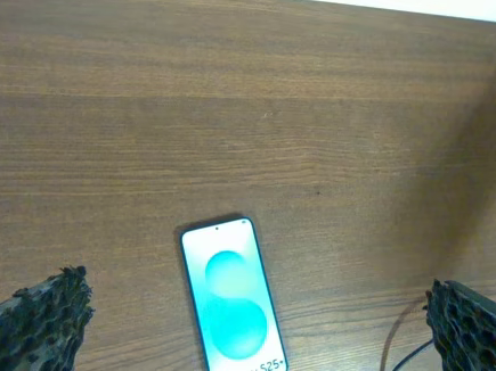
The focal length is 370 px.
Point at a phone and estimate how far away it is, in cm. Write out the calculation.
Position in the image: (222, 261)
Endpoints: (195, 310), (269, 292)
Size in the image = √((269 - 195)² + (310 - 292)²) = 76 px
Real size ≈ 7.5 cm
Distance = focal length · real size / size in the image = 370 · 7.5 / 76 = 36.5 cm
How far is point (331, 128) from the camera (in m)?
0.458
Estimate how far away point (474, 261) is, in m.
0.469
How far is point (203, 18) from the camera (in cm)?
44.5
